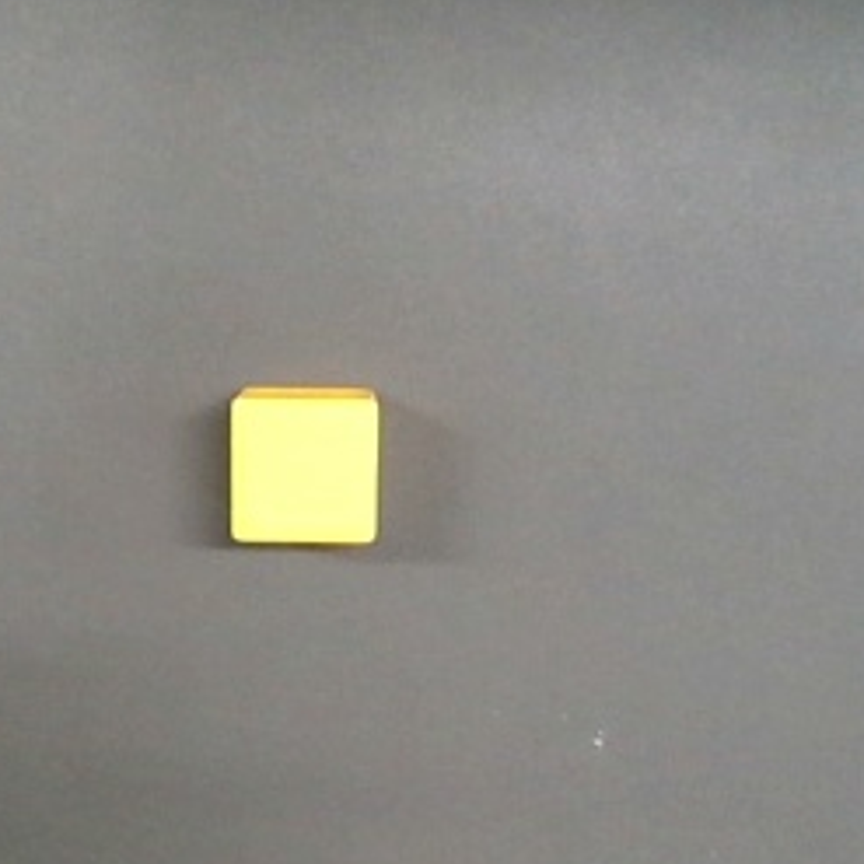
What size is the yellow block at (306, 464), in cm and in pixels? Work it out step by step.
True size ≈ 5.3 cm
Endpoints: (306, 390), (306, 543)
Apparent size = 543 - 390 = 153 px
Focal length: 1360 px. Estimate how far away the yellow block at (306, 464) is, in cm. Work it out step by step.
Depth = focal length · true size / apparent size = 1360 · 5.3 / 153 = 47.1 cm
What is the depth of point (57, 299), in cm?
50.8
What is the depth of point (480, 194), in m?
0.50
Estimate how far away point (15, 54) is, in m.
0.49
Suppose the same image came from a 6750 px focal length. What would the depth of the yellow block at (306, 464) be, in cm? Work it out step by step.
Depth = focal length · true size / apparent size = 6750 · 5.3 / 153 = 233.8 cm
